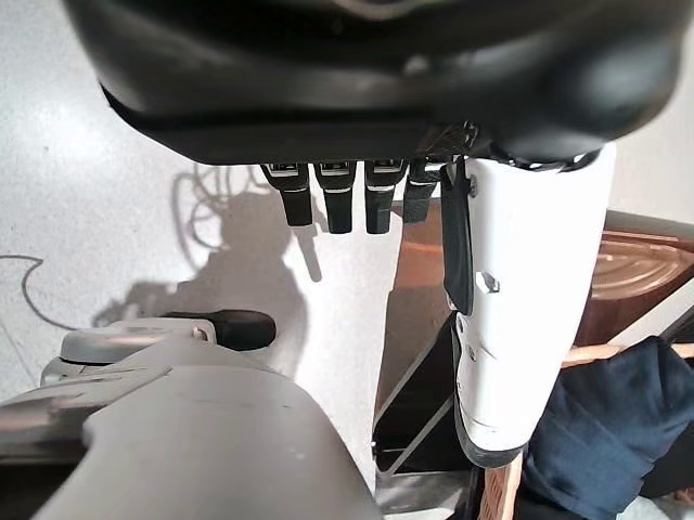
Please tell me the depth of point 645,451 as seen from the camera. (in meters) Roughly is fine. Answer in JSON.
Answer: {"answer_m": 0.24}
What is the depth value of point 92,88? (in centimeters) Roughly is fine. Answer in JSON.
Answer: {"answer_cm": 43}
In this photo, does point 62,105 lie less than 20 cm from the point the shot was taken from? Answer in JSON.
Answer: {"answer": false}
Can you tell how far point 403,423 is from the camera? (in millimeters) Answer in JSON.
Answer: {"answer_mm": 562}
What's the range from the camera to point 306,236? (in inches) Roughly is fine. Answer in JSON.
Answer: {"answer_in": 21}
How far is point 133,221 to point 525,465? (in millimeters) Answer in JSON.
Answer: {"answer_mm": 513}
